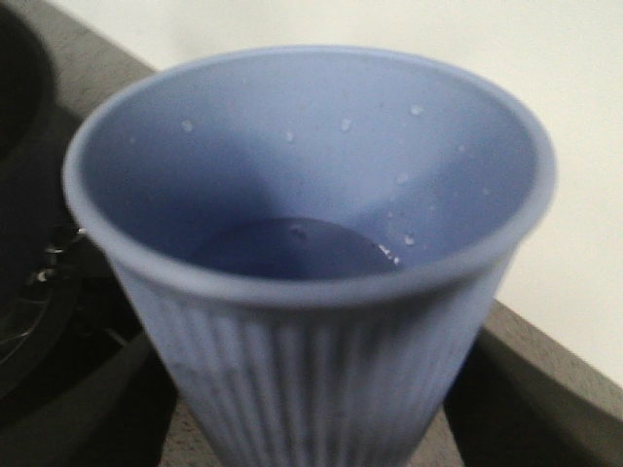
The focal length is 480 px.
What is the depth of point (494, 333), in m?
0.381
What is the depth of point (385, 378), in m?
0.070
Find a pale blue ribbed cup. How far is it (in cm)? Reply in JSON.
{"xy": [392, 146], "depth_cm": 11.8}
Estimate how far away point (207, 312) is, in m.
0.059
